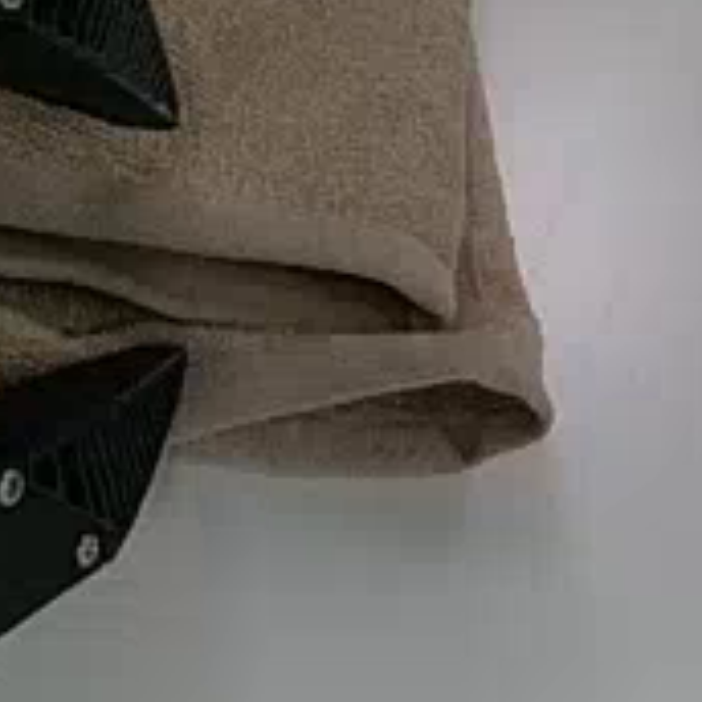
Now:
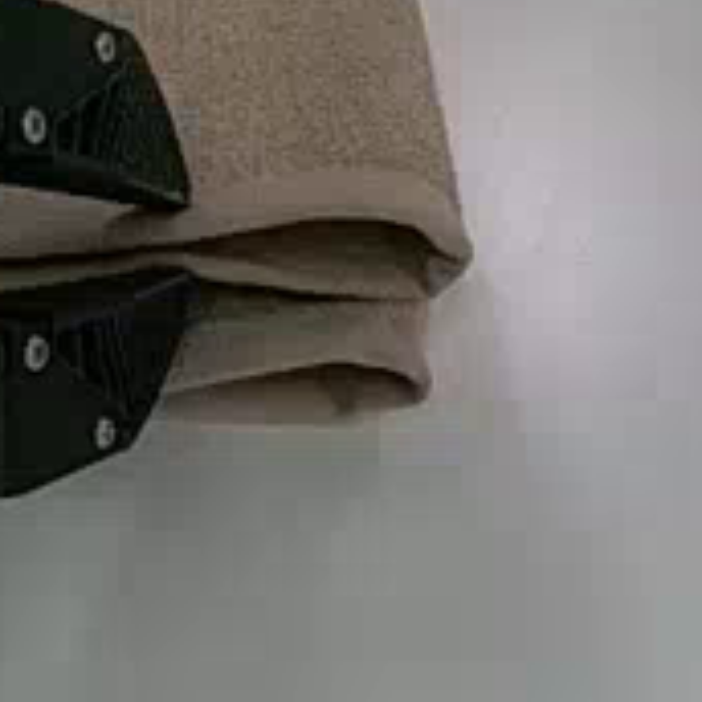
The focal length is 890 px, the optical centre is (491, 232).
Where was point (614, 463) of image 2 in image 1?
[634, 645]
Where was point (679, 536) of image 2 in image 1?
out of view
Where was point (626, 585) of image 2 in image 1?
out of view
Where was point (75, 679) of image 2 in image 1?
out of view
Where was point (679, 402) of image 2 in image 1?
out of view
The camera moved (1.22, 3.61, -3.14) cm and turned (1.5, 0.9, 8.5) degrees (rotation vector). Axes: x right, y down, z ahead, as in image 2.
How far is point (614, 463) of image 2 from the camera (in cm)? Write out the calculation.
Same point in image 1: (634, 645)
Lens distortion: small
With the camera's turn undone = (634, 645) rotated by (-1.5, -0.9, -8.5) degrees = (683, 647)
Disparity in y = 647 - 463 = 184 px
Pixels from centre = 647 - 232 = 415 px
Depth = (focal length * move down - pixels from centre * move ahead) / disparity = (890 * 3.61 - 415 * (-3.14)) / 184 = (3212.9 - (-1303.1)) / 184 = 4516 / 184 = 24.5 cm
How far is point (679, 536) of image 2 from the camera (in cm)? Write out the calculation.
Same point in image 1: out of view, so can't triangulate
Depth ≈ 23.5 cm
